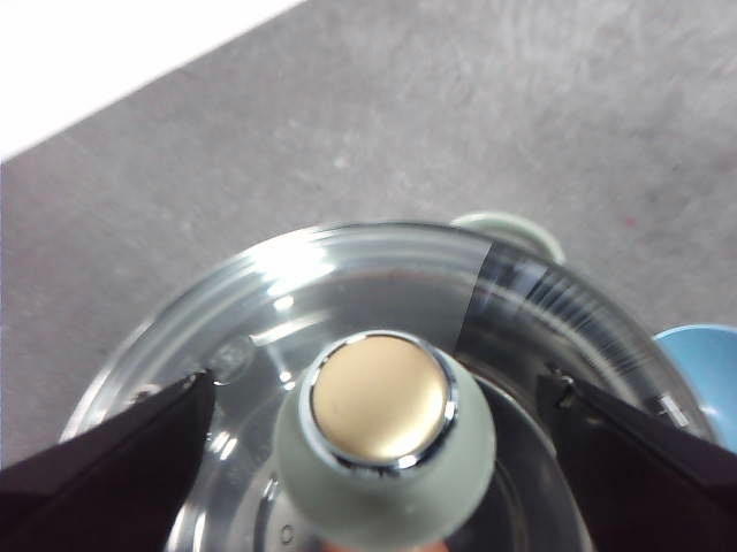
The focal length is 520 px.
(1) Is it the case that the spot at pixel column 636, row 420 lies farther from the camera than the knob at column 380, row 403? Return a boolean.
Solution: False
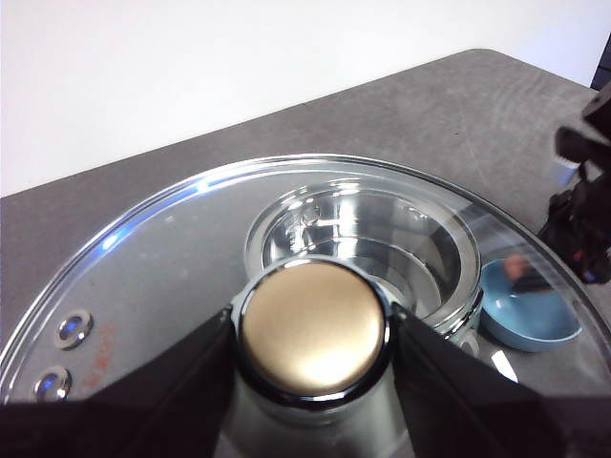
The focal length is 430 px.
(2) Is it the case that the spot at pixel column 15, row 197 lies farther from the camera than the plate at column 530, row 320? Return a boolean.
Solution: True
